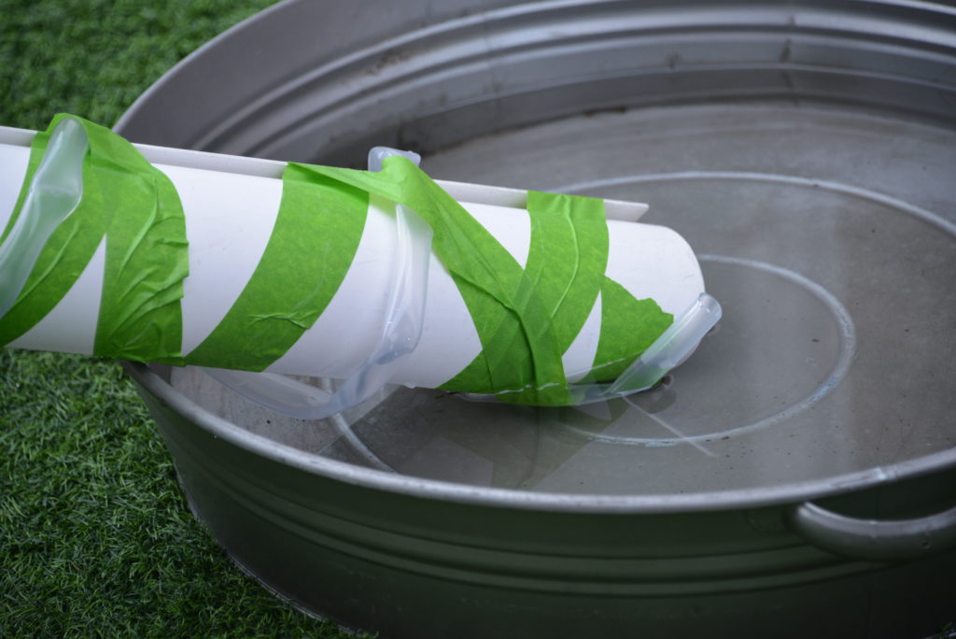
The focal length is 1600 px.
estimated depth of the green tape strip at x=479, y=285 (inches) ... 36.1
